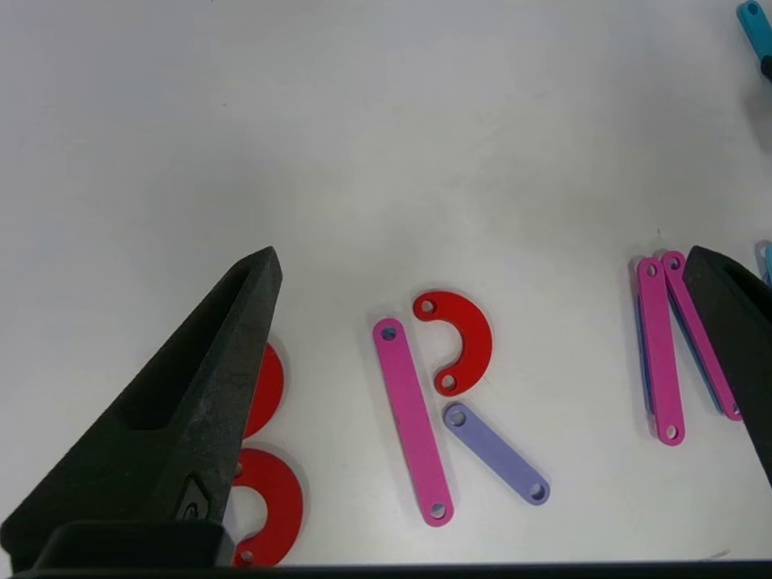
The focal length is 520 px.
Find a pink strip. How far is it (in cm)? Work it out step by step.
Position in the image: (388, 330)
Edge pixels: (384, 319), (440, 525)
Apparent size = sqrt((440 - 384)**2 + (525 - 319)**2) = 213 px
Actual size ~ 13.1 cm
Distance from the camera = focal length * actual size / apparent size = 520 * 13.1 / 213 = 32.0 cm
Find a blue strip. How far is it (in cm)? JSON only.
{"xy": [757, 26], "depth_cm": 42.3}
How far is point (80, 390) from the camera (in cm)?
29.7
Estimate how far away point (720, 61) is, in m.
0.419
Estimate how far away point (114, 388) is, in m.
0.302
